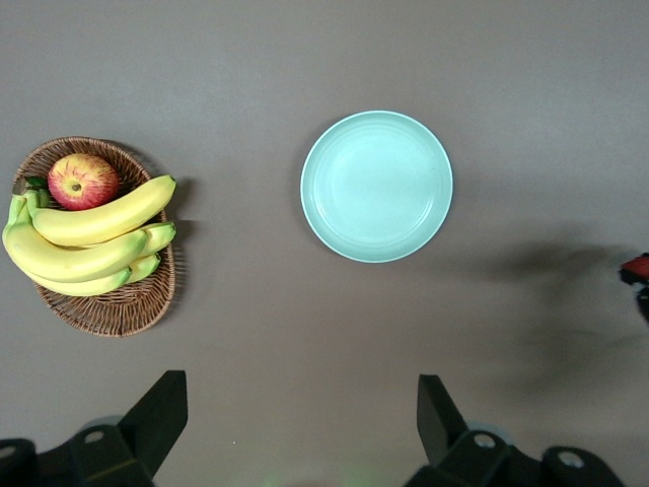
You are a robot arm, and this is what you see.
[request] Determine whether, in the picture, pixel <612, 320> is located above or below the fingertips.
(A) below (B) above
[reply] (B) above
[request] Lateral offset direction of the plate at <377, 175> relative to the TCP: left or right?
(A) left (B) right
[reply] (B) right
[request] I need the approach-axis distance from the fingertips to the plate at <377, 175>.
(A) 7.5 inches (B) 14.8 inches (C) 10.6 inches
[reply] (B) 14.8 inches
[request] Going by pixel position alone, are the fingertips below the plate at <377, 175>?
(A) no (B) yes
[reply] (B) yes
